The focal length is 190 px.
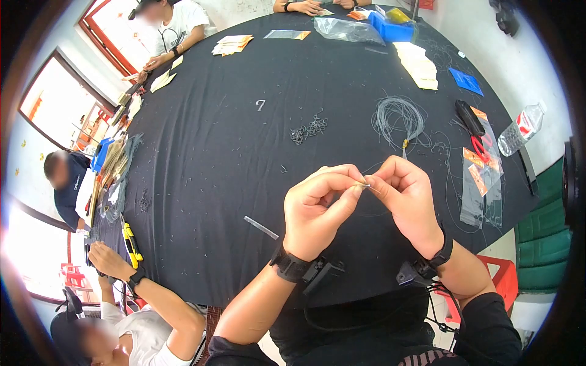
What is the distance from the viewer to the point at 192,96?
1.661ft

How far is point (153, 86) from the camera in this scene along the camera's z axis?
2.016ft

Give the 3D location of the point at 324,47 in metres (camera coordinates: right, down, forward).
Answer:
(0.102, -0.435, 0.471)

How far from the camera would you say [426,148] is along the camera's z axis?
1.019 feet

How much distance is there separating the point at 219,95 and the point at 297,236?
46.2 centimetres

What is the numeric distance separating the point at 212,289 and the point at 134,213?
0.352 meters

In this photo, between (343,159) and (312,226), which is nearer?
(312,226)

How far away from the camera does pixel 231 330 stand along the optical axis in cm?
21.1

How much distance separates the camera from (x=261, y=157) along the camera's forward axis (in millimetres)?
369

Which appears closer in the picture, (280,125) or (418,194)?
(418,194)

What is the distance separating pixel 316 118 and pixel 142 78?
1022 millimetres

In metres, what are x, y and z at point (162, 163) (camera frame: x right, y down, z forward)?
(-0.364, -0.058, 0.430)

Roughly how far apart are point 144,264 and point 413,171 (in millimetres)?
605

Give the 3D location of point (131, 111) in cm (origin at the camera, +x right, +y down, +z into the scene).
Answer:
(-79.0, -35.6, 60.6)

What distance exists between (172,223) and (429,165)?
0.567 meters

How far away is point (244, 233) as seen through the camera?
0.325 m

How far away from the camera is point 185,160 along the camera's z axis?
41.3 centimetres

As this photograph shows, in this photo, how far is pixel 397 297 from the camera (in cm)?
32.4

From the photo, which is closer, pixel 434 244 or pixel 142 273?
pixel 434 244

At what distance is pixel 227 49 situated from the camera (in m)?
0.567

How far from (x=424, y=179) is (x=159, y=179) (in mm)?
568
